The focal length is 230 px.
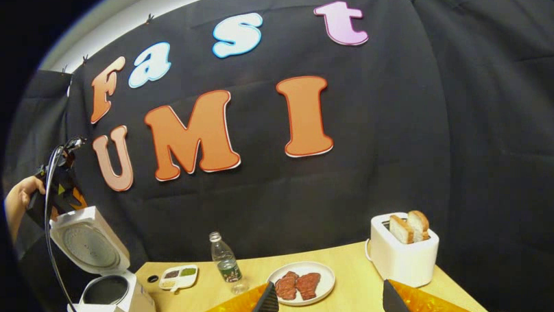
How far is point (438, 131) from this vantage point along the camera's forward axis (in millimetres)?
649

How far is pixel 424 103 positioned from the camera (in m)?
0.651

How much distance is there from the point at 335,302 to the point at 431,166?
2.055ft

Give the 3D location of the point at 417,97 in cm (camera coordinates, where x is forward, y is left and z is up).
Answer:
(65.3, -48.5, 26.2)

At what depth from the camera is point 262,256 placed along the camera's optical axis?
0.745 meters

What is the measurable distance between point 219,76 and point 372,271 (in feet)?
2.727

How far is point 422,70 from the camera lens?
2.127ft

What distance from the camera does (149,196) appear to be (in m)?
0.768

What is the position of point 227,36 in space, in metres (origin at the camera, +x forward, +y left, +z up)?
(0.685, 0.204, 0.500)

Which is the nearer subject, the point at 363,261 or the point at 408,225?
the point at 408,225

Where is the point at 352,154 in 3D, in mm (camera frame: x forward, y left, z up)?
(687, -242, 9)

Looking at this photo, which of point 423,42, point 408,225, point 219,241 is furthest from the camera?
point 423,42

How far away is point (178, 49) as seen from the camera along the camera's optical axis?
0.693 meters

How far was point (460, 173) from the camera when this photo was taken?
1.931 feet

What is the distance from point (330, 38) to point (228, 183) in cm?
67.2

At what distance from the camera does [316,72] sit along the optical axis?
2.234 ft

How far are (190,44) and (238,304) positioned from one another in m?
0.887

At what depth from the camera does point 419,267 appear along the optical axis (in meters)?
0.328

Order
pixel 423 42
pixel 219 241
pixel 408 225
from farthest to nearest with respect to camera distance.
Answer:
pixel 423 42
pixel 219 241
pixel 408 225

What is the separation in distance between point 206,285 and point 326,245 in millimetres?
453

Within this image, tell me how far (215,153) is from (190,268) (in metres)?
0.479

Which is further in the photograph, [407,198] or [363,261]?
[407,198]

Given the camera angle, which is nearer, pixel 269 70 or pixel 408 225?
pixel 408 225
